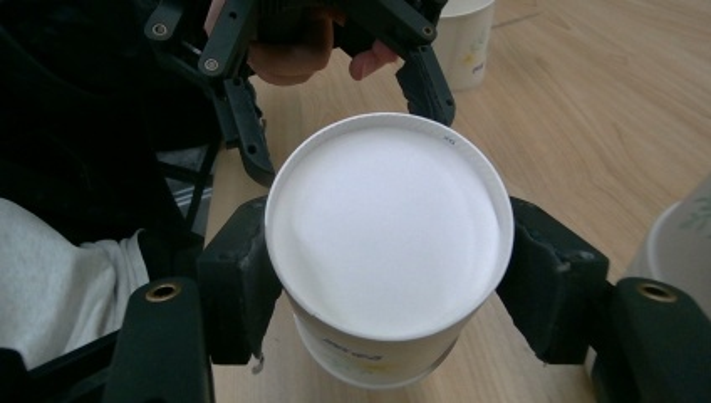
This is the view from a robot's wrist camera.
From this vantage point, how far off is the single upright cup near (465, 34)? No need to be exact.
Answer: About 0.31 m.
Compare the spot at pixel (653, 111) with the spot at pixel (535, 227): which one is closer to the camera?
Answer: The spot at pixel (535, 227) sits closer.
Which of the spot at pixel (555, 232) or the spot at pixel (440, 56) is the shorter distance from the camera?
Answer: It's the spot at pixel (555, 232).
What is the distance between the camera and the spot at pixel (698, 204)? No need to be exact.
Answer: Around 0.11 m.
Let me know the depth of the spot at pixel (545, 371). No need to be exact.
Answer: Its depth is about 0.19 m.
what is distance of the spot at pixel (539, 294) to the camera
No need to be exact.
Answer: 0.08 m from the camera.
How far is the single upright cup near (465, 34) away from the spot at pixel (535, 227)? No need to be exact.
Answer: Roughly 0.28 m in a straight line.
